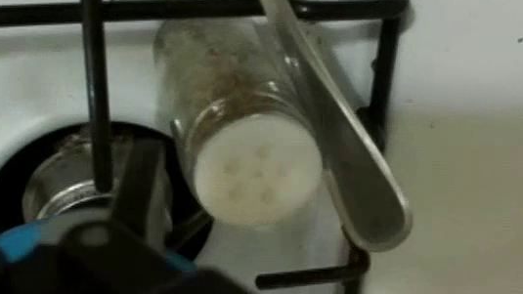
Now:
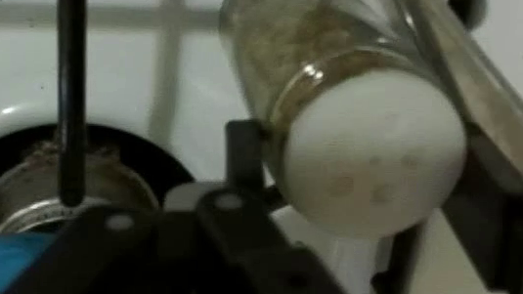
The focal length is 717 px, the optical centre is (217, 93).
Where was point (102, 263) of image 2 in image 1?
on the gripper
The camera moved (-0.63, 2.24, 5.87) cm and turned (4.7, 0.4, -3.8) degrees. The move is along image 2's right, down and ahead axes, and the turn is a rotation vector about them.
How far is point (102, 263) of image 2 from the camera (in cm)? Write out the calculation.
Match in image 1: it moves with the camera, so can't triangulate
Depth ≈ 10.7 cm
